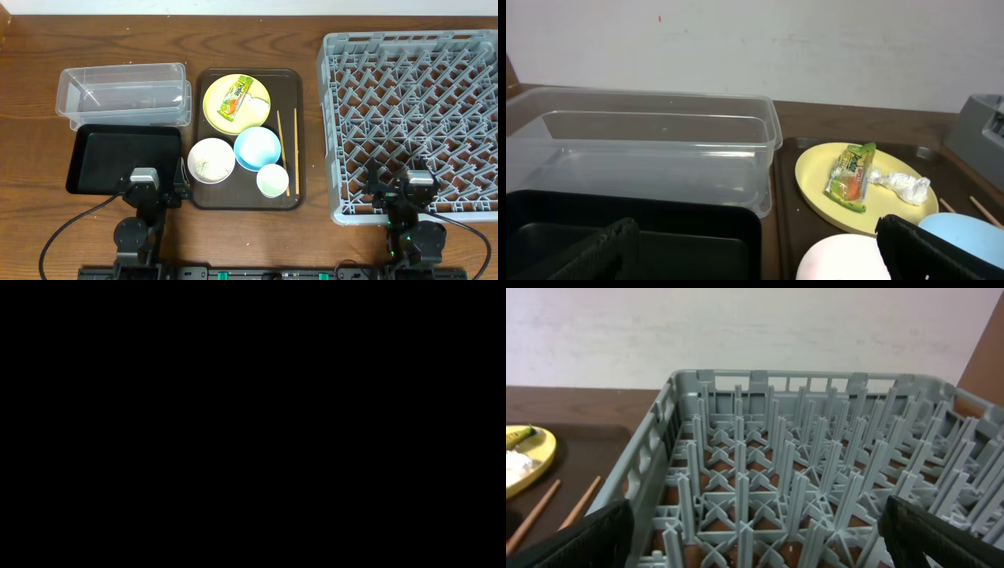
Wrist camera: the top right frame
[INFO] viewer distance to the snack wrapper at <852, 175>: 14.6 in
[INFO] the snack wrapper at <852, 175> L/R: Right
